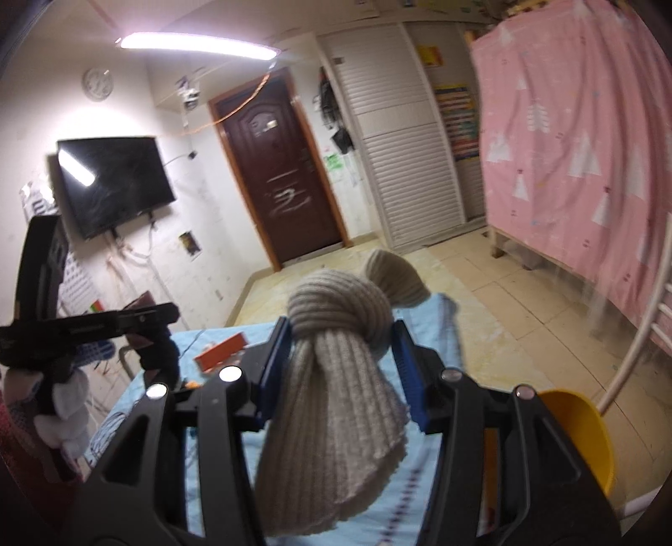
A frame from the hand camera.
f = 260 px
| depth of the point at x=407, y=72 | 163 centimetres. |
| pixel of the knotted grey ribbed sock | x=336, y=360 |
